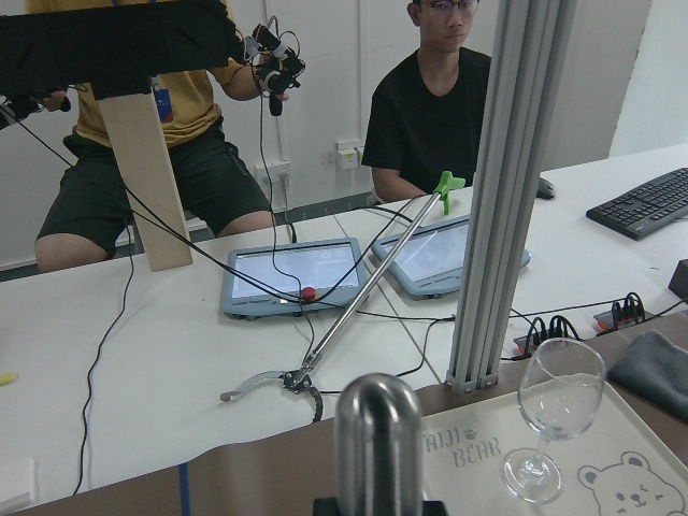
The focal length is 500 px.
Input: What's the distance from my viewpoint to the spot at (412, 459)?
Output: Around 0.136 meters.
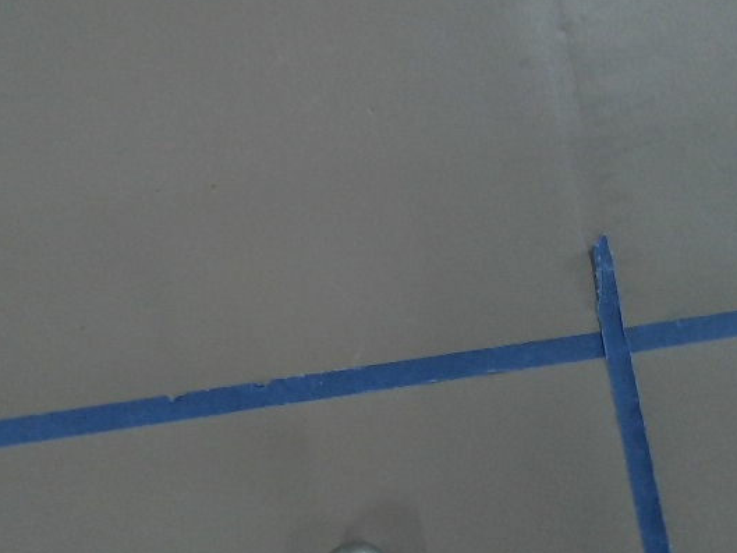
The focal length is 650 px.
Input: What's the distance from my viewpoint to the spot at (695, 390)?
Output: Around 0.247 meters.
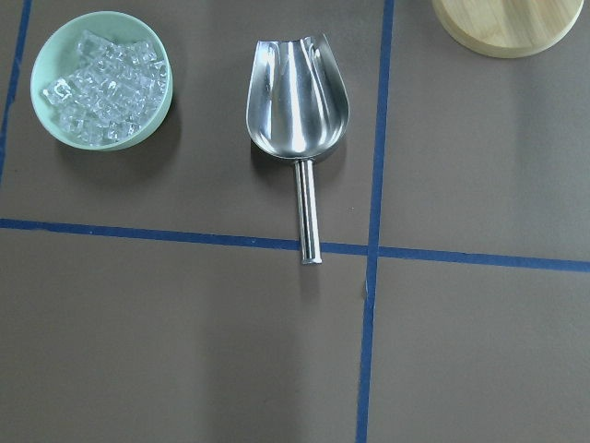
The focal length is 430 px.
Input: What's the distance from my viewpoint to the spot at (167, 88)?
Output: Around 0.392 meters.
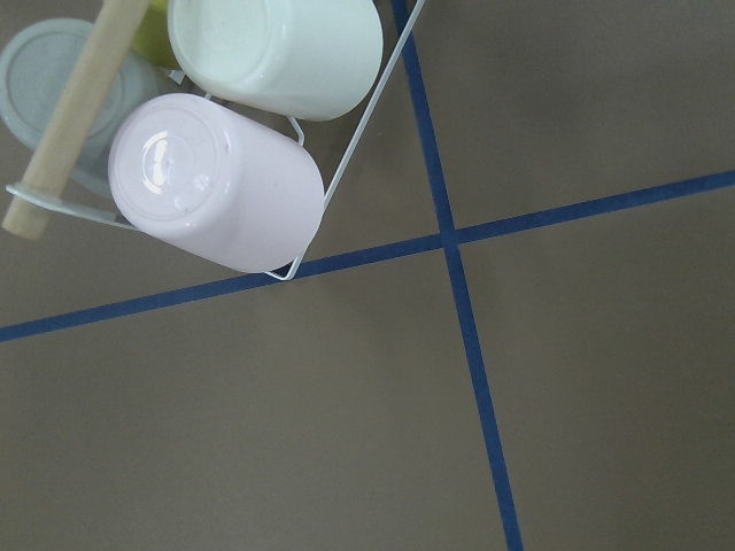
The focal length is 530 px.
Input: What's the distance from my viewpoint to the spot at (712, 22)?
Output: Around 0.343 meters.
